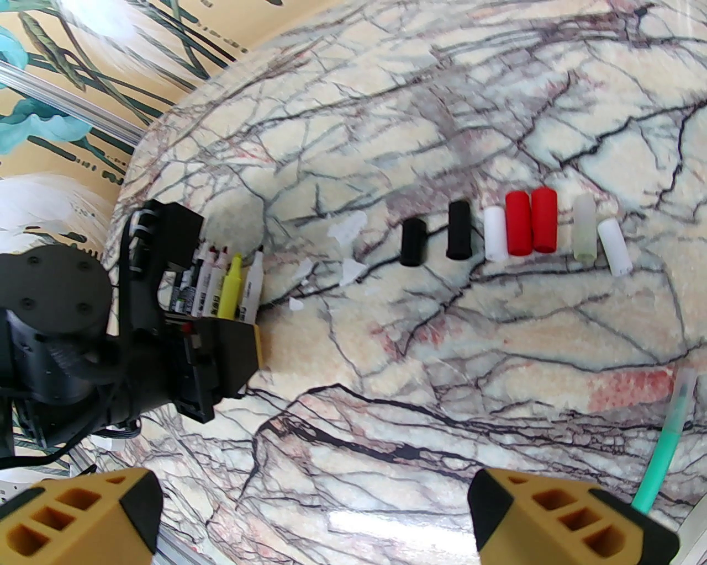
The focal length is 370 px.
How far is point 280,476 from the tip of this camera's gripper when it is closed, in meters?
0.206

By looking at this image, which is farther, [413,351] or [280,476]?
[280,476]

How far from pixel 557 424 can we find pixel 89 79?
915mm

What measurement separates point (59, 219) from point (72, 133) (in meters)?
0.209

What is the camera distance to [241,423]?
305mm

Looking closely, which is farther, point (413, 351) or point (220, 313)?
point (220, 313)

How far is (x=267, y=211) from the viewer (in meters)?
0.357

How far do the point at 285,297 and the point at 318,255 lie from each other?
4.5 centimetres

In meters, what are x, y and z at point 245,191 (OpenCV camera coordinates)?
(-0.079, -0.102, 0.387)

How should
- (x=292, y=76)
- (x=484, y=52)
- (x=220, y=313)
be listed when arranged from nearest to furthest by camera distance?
(x=484, y=52), (x=220, y=313), (x=292, y=76)

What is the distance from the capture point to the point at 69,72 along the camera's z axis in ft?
1.770

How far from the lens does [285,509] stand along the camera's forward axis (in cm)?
25.3

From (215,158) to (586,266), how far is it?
43.5 cm

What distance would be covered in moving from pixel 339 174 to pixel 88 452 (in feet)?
2.070

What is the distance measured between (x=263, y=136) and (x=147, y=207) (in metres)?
0.212

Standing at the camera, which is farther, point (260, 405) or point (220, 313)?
point (220, 313)

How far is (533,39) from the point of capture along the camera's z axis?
21.7 cm

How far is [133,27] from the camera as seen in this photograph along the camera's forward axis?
461mm

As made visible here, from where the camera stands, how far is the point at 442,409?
0.208 meters

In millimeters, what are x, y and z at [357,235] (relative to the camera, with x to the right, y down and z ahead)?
(29, -38, 282)

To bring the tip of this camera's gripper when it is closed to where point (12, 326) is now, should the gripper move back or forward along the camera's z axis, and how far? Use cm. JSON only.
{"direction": "forward", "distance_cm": 2.5}

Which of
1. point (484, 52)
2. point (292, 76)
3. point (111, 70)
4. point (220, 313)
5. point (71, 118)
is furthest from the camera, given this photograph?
point (71, 118)

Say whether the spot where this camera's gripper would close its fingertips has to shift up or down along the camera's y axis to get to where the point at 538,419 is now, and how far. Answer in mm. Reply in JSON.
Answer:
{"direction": "down", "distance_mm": 26}

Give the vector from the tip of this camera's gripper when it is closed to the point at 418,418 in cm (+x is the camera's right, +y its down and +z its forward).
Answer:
(6.0, 3.3, 12.6)

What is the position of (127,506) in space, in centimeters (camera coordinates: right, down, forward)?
(-4.6, 5.3, 6.8)

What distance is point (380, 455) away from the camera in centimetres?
22.3

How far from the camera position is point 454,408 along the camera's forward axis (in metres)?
0.203
